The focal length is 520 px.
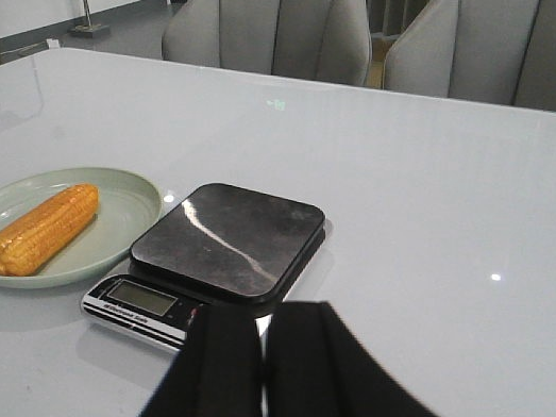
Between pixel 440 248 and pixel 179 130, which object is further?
pixel 179 130

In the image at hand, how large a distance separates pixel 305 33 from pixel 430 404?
3.238ft

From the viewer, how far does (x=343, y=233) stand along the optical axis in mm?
528

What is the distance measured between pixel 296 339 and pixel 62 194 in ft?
1.518

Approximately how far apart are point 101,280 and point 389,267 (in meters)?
0.253

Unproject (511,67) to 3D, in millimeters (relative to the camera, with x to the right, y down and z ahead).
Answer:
(465, -281, 1075)

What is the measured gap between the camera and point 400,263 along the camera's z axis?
489 mm

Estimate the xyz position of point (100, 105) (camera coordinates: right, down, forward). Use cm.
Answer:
(-28.9, -16.7, 83.8)

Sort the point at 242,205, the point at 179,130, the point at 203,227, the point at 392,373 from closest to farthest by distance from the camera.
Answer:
the point at 392,373, the point at 203,227, the point at 242,205, the point at 179,130

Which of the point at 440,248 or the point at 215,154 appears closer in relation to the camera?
the point at 440,248

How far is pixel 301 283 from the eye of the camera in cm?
46.1

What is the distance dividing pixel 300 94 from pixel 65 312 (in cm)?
57.4

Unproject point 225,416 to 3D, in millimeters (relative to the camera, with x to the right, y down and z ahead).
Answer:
(-7, 30, 75)

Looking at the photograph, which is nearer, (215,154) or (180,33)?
(215,154)

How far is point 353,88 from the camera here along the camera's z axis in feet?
2.956

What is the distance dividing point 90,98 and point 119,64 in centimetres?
19.8

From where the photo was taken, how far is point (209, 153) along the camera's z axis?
686 mm

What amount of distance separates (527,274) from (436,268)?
7.7 cm

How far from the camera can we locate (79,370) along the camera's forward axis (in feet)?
1.238

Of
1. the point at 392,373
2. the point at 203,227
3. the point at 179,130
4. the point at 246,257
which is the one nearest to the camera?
the point at 392,373

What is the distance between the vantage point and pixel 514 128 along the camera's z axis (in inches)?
29.69

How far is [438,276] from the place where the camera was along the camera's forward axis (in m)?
0.476

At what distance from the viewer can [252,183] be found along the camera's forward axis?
61.5 centimetres
